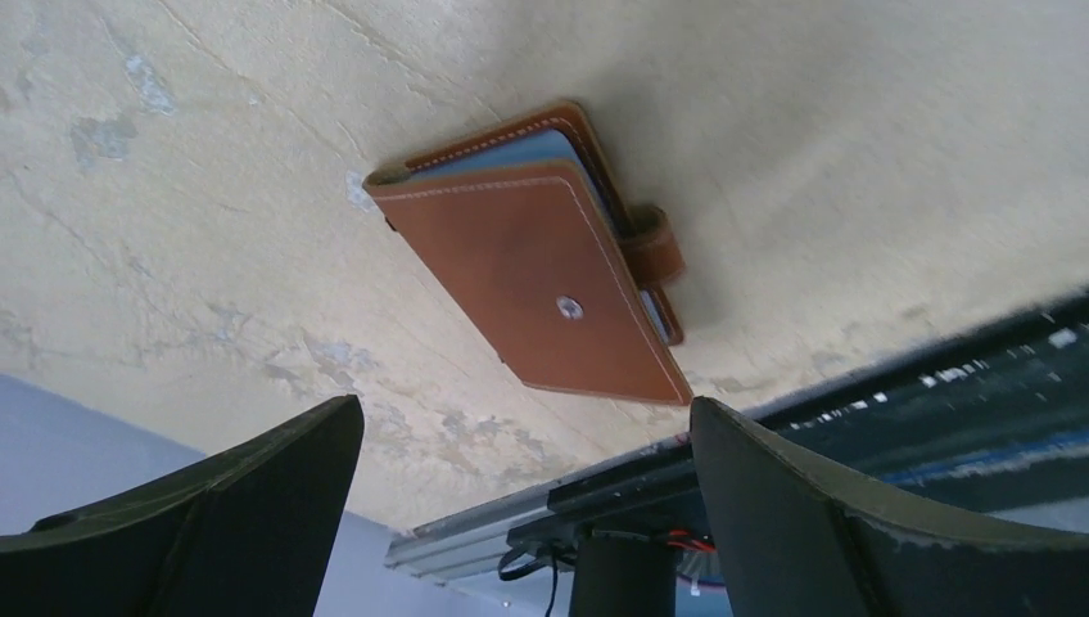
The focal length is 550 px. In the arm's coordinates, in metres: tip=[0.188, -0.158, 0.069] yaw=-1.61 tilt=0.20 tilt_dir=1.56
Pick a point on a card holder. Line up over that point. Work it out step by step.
Card holder: pixel (554, 262)
Where the gripper would land: (551, 302)
Error right in the image ≈ 0.001 m
Error up in the image ≈ 0.019 m
Image right, in the arm's axes = (cos(yaw), sin(yaw)) = (cos(-1.61), sin(-1.61)) = (-0.039, -0.999)
Image up, in the arm's axes = (-sin(yaw), cos(yaw)) = (0.999, -0.039)
Move = error right × image right + error up × image up = 0.001 × (-0.039, -0.999) + 0.019 × (0.999, -0.039) = (0.019, -0.002) m
Target = tip + move = (0.188, -0.158) + (0.019, -0.002) = (0.207, -0.160) m
Length of the move = √(0.019² + (-0.002)²) = 0.019 m
Lined up before the move (within 0.02 m)? 0.019 < 0.02, so yes
